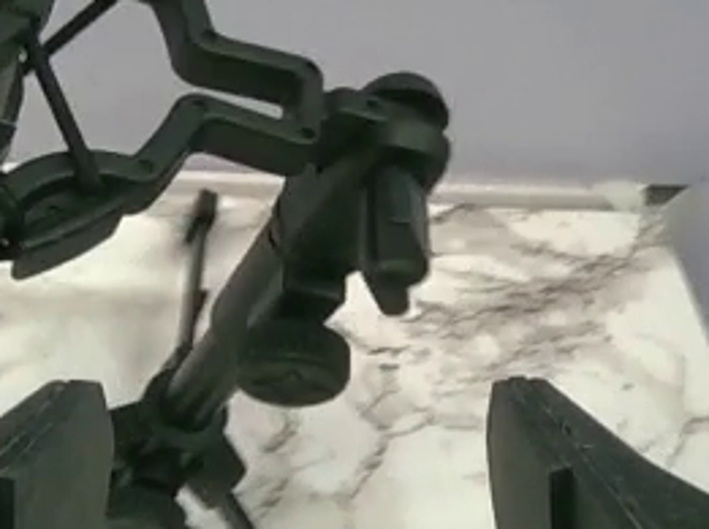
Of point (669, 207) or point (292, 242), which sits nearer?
point (292, 242)

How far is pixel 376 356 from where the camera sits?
15.36 inches

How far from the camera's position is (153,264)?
36.9 cm

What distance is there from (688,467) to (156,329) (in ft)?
0.73

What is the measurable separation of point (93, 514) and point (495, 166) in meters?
0.35

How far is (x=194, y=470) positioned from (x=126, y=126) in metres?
0.15

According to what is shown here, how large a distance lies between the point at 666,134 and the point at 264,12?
0.22m

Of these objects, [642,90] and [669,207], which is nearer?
[642,90]

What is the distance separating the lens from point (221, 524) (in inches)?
13.08

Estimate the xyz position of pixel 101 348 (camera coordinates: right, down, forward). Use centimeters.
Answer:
(-8.2, 2.7, 34.5)

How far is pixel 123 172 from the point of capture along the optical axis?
15.1cm

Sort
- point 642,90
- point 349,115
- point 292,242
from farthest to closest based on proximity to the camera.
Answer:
1. point 642,90
2. point 292,242
3. point 349,115

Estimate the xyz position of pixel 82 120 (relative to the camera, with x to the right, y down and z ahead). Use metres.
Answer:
(-0.093, -0.049, 0.363)

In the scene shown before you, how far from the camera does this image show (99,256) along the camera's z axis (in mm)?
362

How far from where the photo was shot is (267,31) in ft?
1.15

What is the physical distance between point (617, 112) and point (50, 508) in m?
0.38

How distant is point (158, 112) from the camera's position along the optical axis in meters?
0.37

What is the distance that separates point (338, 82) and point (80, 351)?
0.13 m

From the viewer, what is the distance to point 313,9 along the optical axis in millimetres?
345

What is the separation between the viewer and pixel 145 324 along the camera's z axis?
35.6 cm

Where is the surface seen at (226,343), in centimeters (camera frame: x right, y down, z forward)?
(-2.8, 1.7, 23.0)

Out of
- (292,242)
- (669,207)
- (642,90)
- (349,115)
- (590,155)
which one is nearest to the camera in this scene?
(349,115)
